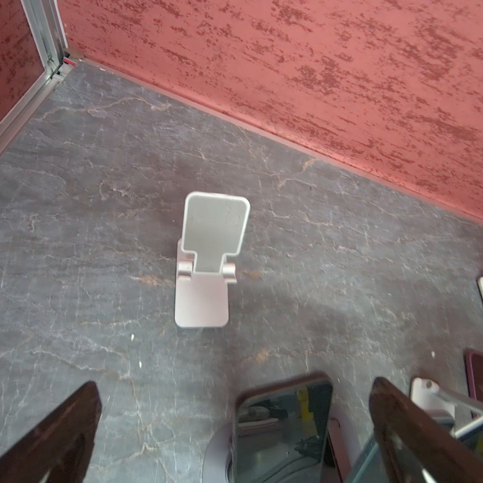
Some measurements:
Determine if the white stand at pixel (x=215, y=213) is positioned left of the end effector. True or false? true
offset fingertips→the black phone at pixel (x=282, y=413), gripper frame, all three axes 31 millimeters right, 88 millimeters down, 48 millimeters forward
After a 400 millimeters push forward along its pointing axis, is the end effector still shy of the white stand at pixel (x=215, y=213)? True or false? false
